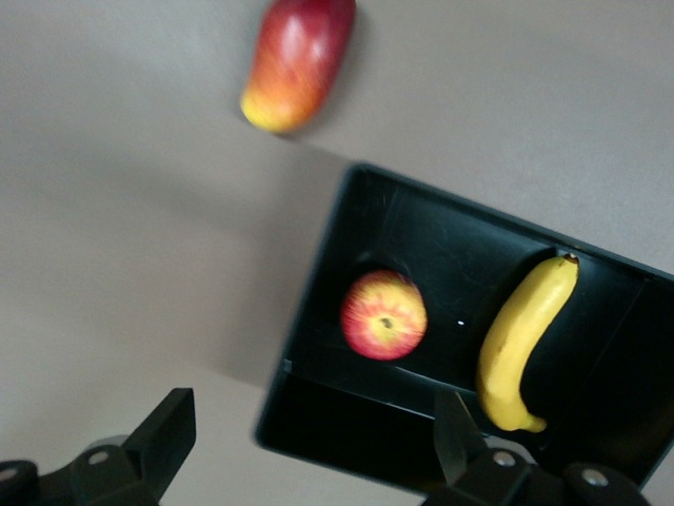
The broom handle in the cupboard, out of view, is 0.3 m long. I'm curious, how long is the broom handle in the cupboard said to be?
The broom handle is said to be 0.3 m long.
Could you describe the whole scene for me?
A dark tray holding an apple and a banana sits on a plain, pale greyish surface, with a red and yellow mango-like fruit lying outside it. Black gripper fingers reach in from the bottom of the picture.
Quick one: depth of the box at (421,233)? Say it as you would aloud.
thirty-eight centimetres
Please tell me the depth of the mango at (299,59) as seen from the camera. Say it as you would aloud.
twenty-nine centimetres
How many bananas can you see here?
Just one banana.
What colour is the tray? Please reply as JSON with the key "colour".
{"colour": "black"}
